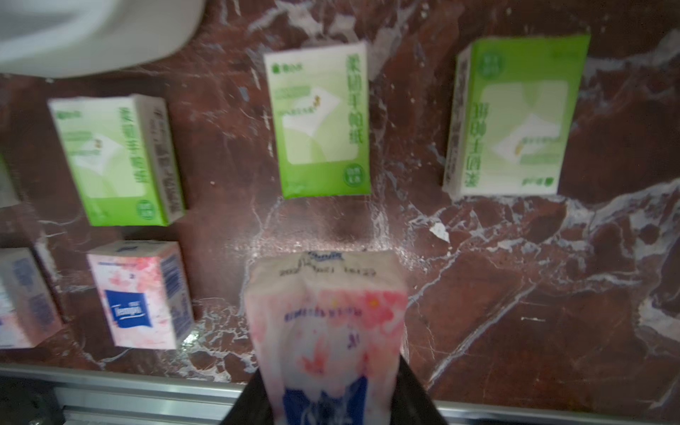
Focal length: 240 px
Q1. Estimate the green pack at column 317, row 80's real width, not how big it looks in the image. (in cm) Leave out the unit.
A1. 5.1

